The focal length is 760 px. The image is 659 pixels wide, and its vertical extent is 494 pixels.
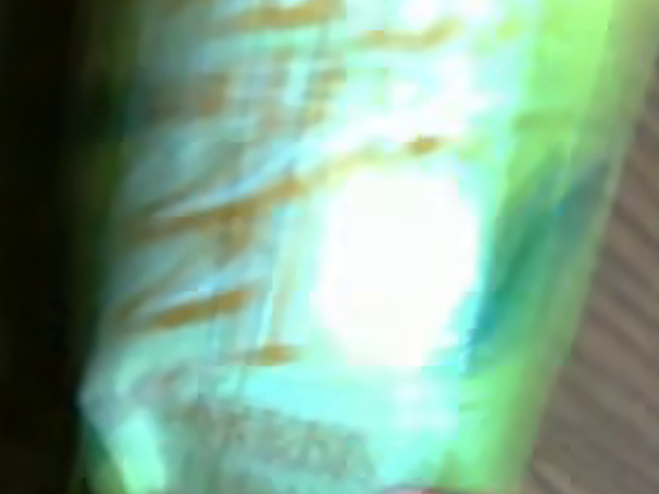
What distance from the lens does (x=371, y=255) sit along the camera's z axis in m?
0.075

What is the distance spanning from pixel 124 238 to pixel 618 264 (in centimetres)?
15.2

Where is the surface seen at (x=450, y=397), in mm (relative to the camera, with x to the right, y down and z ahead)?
(12, 15, 78)

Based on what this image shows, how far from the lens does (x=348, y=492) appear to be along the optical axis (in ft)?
0.240

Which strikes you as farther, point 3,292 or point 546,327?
point 546,327

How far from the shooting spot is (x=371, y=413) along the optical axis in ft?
0.245

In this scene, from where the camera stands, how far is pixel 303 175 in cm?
7.3

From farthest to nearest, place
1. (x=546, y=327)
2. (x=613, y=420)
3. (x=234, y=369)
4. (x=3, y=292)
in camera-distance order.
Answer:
(x=613, y=420) → (x=546, y=327) → (x=3, y=292) → (x=234, y=369)

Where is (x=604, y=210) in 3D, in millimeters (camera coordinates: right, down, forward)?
(62, -8, 189)

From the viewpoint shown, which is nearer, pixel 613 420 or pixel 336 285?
pixel 336 285

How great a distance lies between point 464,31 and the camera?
7.7 cm

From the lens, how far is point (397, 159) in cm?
7.5

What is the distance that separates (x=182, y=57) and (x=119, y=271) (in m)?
0.022

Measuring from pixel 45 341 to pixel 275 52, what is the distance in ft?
0.187

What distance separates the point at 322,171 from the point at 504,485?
0.129 metres

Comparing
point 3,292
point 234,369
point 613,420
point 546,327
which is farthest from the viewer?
point 613,420

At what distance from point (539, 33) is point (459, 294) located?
2.8 centimetres

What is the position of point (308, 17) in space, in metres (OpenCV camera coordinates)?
(-0.002, -0.022, 0.073)

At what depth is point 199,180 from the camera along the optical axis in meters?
0.072

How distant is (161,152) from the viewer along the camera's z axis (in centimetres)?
7.3

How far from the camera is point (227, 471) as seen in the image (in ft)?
0.233

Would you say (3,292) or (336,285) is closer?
(336,285)
